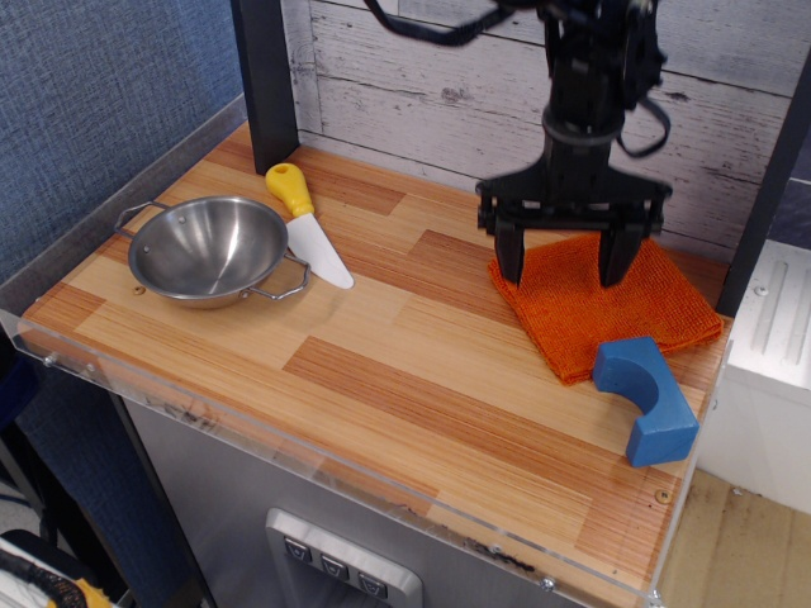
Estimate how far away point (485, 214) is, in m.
0.432
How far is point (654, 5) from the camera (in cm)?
32.8
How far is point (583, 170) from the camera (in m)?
0.393
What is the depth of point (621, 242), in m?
0.425
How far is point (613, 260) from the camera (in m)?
0.436
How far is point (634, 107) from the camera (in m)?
0.367
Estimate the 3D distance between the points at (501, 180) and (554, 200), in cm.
3.2
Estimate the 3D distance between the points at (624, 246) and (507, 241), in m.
0.064
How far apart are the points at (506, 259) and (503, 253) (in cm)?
0.5
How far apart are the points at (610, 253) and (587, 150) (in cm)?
9.2
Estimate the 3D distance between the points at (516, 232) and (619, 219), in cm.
5.7
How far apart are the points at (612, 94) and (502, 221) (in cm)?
9.3
